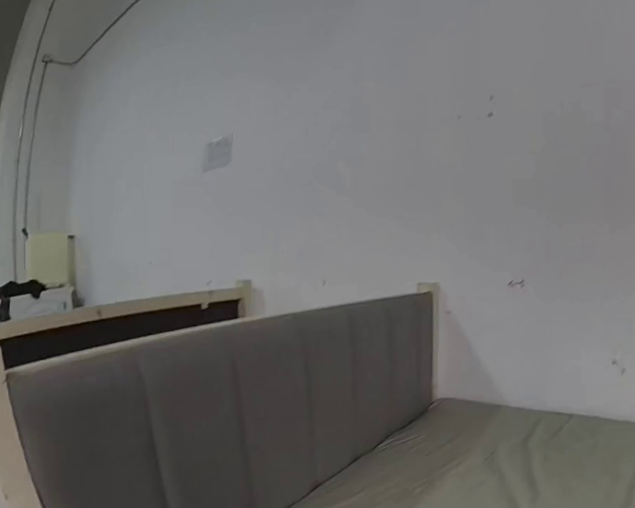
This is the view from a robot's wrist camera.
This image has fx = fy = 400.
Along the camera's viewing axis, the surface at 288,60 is 1.69 meters out.
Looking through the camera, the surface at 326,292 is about 1.52 meters away.
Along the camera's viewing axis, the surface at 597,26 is 0.95 meters out.
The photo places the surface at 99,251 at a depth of 2.83 meters.
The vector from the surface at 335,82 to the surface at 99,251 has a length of 2.19 meters.
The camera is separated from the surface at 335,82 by 1.53 meters.
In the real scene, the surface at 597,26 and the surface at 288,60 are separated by 1.19 meters, point to point.
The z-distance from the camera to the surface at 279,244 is 1.67 meters.
